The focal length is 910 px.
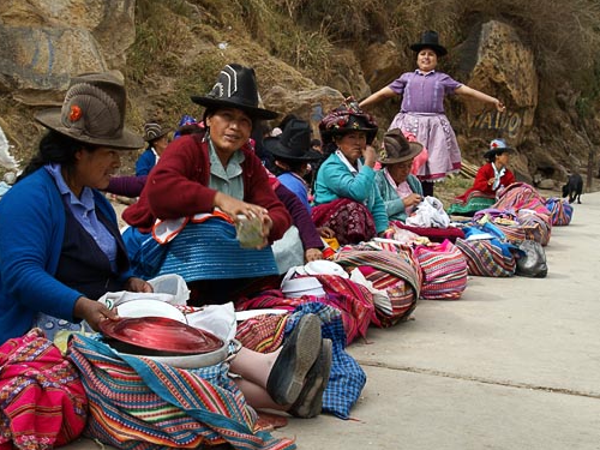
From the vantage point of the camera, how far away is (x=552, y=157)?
2320 cm

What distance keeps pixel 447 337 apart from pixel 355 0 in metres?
13.2

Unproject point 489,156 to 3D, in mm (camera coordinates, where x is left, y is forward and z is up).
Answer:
(-2308, 11242, 836)

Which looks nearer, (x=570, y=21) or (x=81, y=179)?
(x=81, y=179)

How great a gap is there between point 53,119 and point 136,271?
1126 millimetres

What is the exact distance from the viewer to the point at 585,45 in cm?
2116

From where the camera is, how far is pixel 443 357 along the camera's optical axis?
4562mm

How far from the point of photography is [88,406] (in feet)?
9.91

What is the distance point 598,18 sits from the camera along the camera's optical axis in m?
21.3

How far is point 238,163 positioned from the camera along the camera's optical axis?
4.35 meters

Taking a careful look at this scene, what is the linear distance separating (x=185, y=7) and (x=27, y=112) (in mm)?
4870

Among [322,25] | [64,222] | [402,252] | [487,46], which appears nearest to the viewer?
[64,222]

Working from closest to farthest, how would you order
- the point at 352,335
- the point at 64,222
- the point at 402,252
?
the point at 64,222 → the point at 352,335 → the point at 402,252

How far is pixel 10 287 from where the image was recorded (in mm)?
3128

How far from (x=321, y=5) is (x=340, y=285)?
1318cm

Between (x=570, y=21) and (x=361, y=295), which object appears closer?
(x=361, y=295)

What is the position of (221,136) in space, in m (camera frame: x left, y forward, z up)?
(0.36, 4.19, 0.41)

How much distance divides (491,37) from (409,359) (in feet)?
54.8

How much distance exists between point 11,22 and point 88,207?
7.09 m

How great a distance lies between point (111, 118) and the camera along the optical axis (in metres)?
3.48

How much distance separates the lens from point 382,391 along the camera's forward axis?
389 cm

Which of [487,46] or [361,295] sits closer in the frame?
[361,295]

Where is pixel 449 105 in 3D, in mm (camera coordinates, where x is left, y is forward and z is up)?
(-3300, 20301, 2654)
